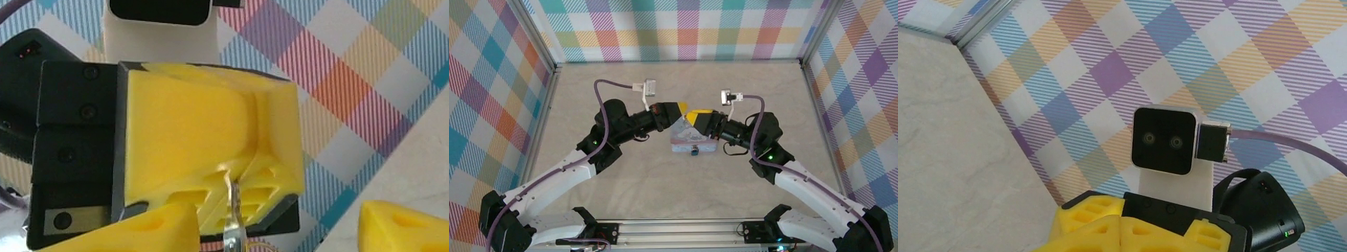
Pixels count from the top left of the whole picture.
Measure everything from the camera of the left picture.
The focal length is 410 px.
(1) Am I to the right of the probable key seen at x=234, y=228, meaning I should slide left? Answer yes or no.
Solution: yes
